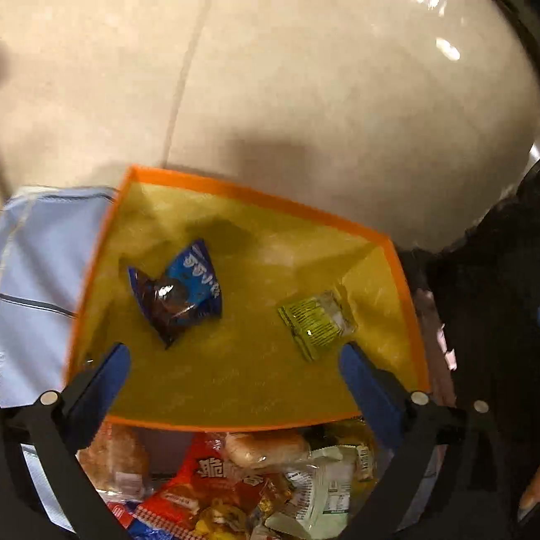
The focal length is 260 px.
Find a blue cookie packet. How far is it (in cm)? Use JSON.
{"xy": [180, 295], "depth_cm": 26.5}
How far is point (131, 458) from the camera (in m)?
0.170
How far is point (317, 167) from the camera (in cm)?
29.4
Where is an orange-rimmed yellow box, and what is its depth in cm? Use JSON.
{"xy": [259, 386], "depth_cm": 26.0}
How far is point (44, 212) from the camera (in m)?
0.278
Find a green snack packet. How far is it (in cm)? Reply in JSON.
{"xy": [314, 322], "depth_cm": 32.0}
